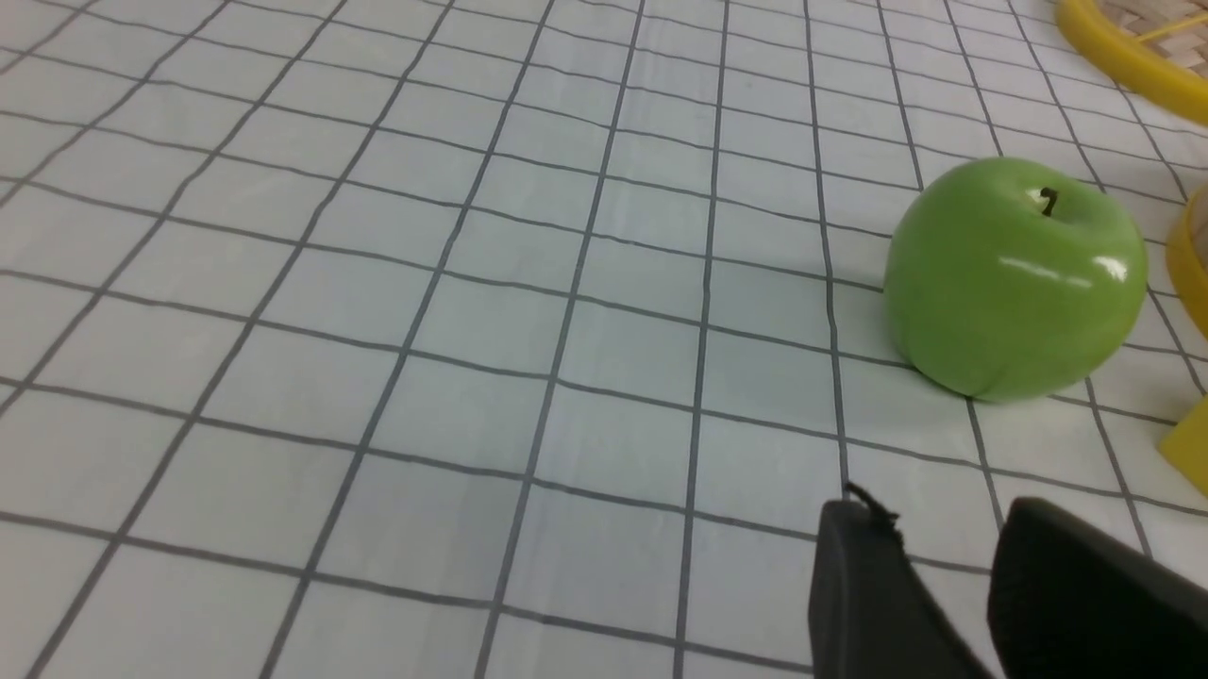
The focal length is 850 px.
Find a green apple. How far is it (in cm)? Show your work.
Pixel: (1016, 267)
Endpoints: (957, 391), (1065, 176)
Span in pixels = sqrt((1065 - 957)**2 + (391 - 176)**2) = 241 px
True span ~ 7.7 cm
Depth = focal length * true span / span in pixels = 850 * 7.7 / 241 = 27.2 cm
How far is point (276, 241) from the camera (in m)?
0.289
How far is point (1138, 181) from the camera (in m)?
0.432
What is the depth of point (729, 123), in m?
0.401
